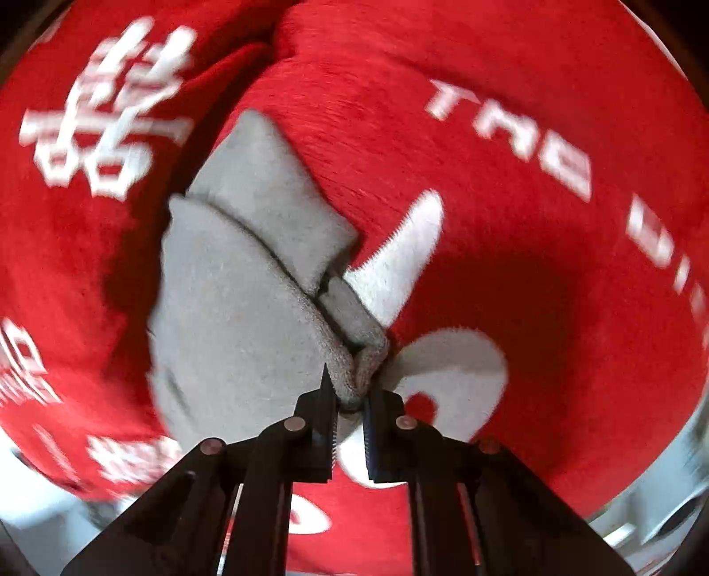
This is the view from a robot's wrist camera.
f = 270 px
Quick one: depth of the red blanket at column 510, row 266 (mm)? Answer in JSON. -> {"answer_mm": 94}
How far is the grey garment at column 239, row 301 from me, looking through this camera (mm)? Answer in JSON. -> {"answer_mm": 152}
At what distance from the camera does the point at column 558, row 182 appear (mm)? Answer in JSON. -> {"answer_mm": 81}
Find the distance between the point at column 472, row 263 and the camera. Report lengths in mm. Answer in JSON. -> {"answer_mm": 102}
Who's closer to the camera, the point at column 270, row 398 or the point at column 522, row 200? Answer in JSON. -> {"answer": "point at column 522, row 200"}
